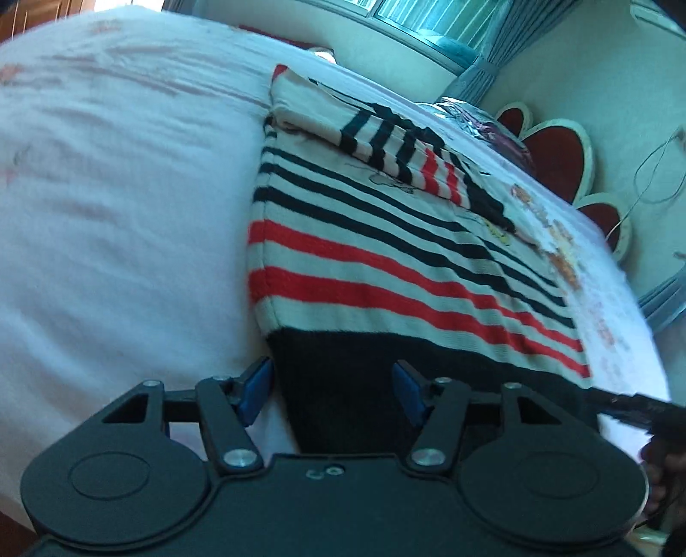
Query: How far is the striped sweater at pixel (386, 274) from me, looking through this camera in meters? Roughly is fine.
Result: around 0.23 metres
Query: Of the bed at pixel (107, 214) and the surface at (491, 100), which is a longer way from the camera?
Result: the surface at (491, 100)
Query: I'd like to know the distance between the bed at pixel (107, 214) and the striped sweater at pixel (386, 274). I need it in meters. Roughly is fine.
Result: around 0.19 metres
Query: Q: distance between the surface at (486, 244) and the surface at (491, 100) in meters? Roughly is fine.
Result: around 2.15 metres
